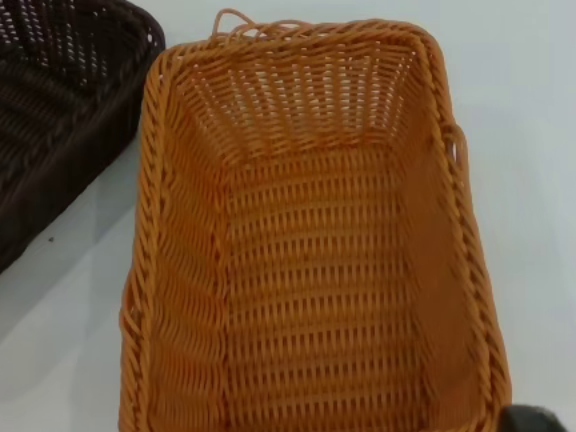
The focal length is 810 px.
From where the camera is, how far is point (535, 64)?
2.139 ft

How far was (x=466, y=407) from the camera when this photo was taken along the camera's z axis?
42.4 centimetres

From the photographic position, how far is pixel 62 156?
0.561m

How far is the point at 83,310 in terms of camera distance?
0.560 m

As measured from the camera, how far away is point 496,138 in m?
0.615

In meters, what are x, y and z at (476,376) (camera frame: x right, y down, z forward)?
(0.097, 0.083, 0.416)

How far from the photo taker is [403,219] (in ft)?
1.894

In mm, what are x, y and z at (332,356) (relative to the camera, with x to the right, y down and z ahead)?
(29, 91, 520)

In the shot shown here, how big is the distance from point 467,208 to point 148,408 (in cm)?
21.5

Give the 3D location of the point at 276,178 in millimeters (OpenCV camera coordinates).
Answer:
(-9, -29, 614)

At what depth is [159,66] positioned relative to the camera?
0.574 m

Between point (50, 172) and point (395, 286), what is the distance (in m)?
0.248

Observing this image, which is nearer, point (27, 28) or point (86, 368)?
point (86, 368)

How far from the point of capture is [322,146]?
0.629 m

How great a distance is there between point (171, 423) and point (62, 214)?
9.15 inches

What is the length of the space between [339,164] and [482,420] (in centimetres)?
26.3

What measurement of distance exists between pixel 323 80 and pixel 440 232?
0.541 ft

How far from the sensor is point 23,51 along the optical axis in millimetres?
748

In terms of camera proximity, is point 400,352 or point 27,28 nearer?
point 400,352

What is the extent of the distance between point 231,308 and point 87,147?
16.1cm
